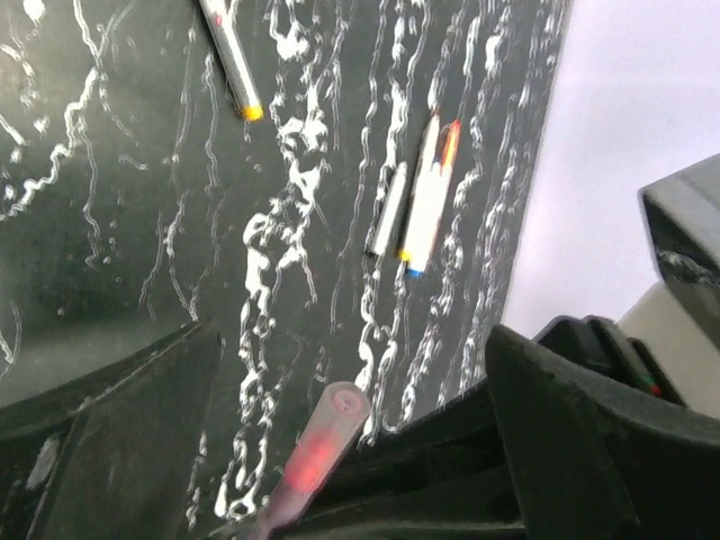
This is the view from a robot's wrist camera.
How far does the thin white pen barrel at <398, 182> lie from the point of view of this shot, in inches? 15.9
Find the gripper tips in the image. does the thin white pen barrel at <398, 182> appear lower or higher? higher
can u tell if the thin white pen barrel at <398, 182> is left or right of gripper right
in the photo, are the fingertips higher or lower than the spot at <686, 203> lower
